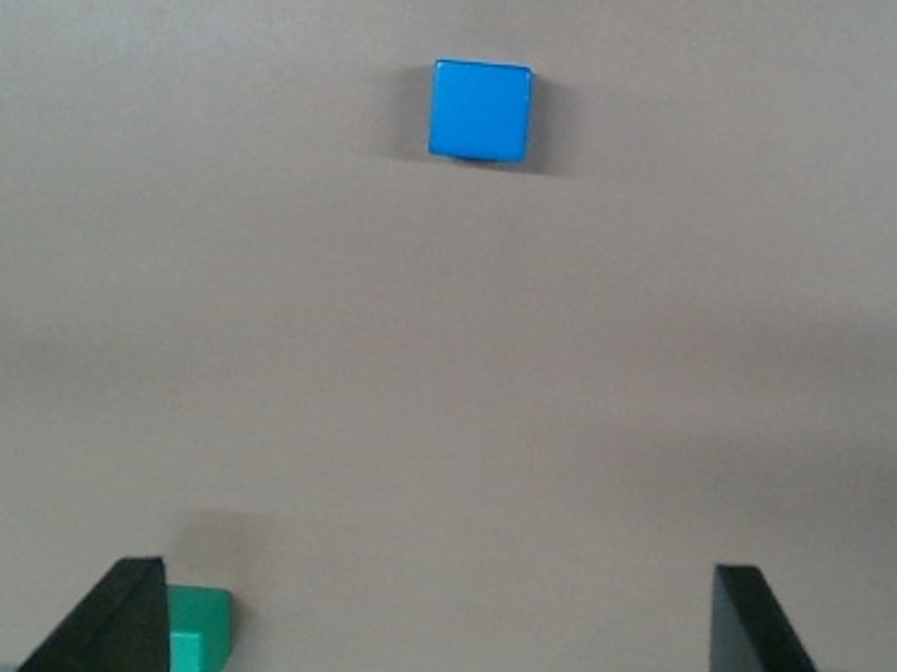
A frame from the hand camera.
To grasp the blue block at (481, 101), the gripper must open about 4.8 cm.
